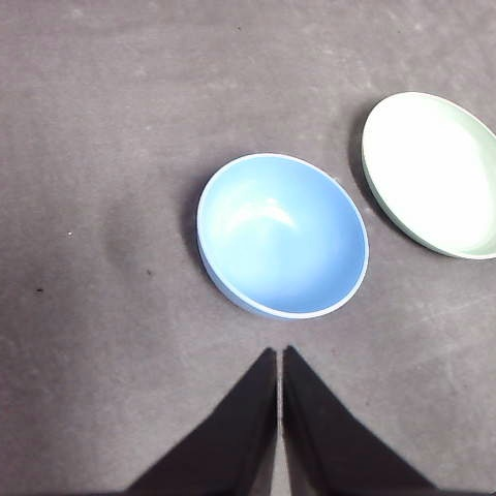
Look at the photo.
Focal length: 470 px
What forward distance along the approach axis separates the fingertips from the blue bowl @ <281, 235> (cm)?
Counting only the direction the gripper points, the blue bowl @ <281, 235> is ahead of the jaw tips by 27.2cm.

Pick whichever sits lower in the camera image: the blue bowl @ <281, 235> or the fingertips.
The fingertips are lower in the camera image.

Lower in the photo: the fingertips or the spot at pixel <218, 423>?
In the photo, the spot at pixel <218, 423> appears lower than the fingertips.

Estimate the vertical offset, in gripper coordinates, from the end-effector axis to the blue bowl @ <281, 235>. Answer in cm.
The gripper's vertical error to the blue bowl @ <281, 235>, expressed in its own frame, is 5.8cm down.

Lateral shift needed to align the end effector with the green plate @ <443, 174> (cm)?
Taken left-right from the claw, the green plate @ <443, 174> is located 17.8cm to the right.

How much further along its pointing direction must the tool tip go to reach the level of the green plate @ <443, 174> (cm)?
Measured along the approach axis, the fingertips are short of the green plate @ <443, 174> by 40.7cm.

